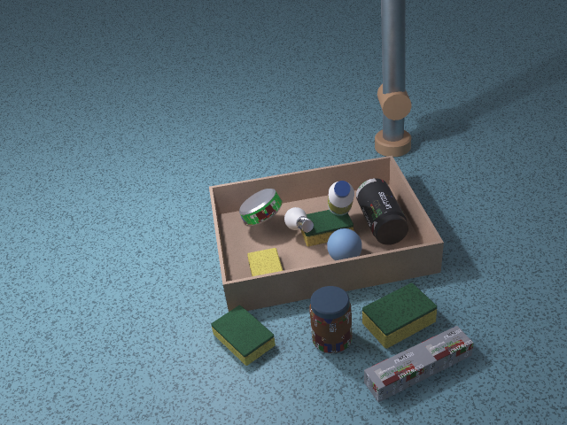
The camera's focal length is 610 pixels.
Prompt: How far away does the bottle @ <340, 197> sit from the point where this was shot (mm)?
Response: Approximately 1135 millimetres.

Prompt: The jar @ <330, 319> or the can @ <260, 206>: which one is farther away from the camera?
Response: I think the can.

Prompt: How far is the point at <288, 238> from where the picture was taken (mm)?
Response: Its depth is about 1249 millimetres.

